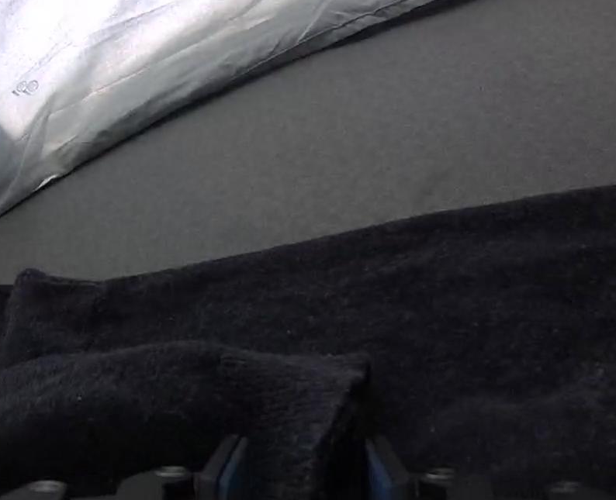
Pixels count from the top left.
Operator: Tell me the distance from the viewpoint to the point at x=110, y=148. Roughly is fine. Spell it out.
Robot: Four hundred nineteen millimetres.
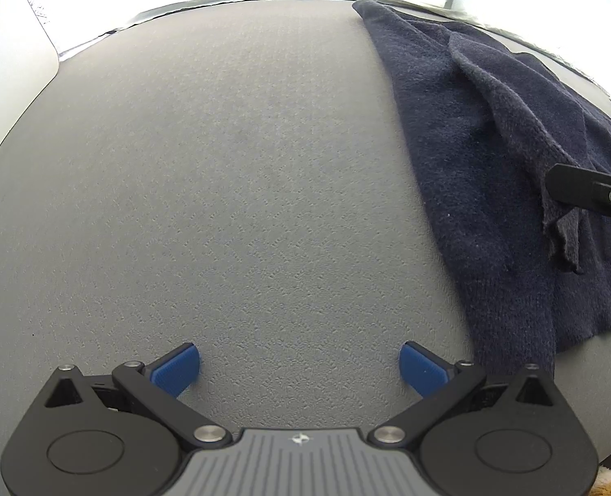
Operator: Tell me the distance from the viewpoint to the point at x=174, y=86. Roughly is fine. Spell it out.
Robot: Two hundred sixty-four millimetres.
